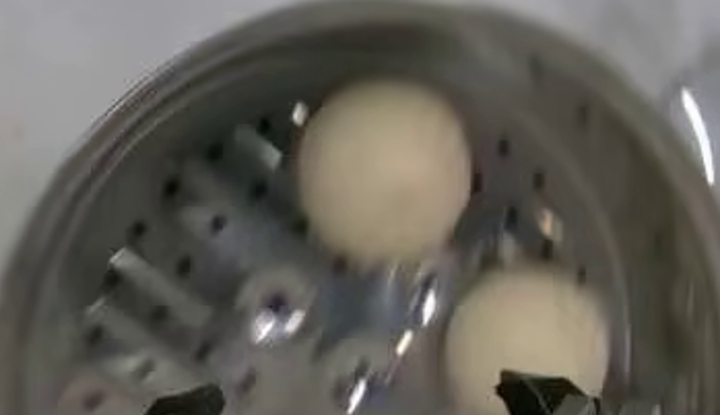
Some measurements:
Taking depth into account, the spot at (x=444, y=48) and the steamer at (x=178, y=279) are 15.0 cm apart.
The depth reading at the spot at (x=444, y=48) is 28.9 cm.
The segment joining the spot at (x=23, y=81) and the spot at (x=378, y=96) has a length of 24.4 cm.
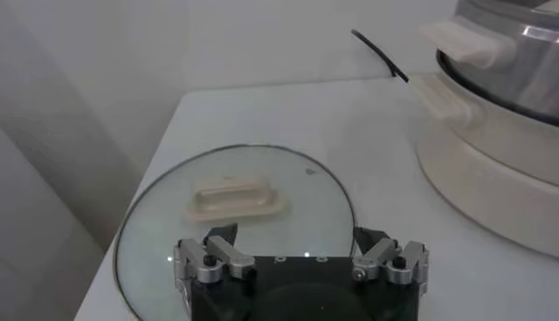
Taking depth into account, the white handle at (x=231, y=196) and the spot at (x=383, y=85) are 40.7 cm apart.
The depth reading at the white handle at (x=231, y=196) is 31.5 cm.
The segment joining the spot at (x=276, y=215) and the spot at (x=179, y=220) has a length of 11.8 cm.
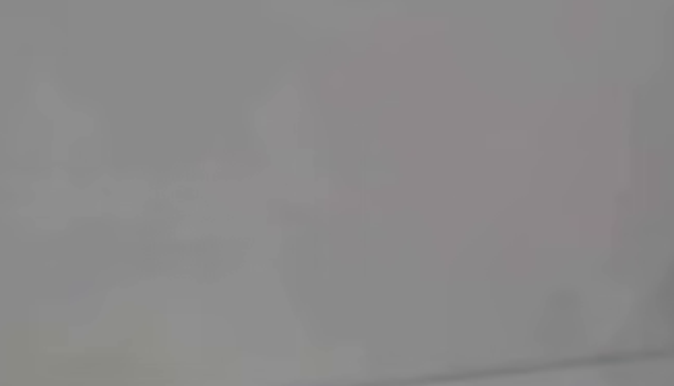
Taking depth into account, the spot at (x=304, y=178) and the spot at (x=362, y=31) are 12.4 cm apart.
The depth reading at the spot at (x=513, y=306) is 57.6 cm.
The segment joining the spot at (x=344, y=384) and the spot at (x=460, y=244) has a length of 16.3 cm.
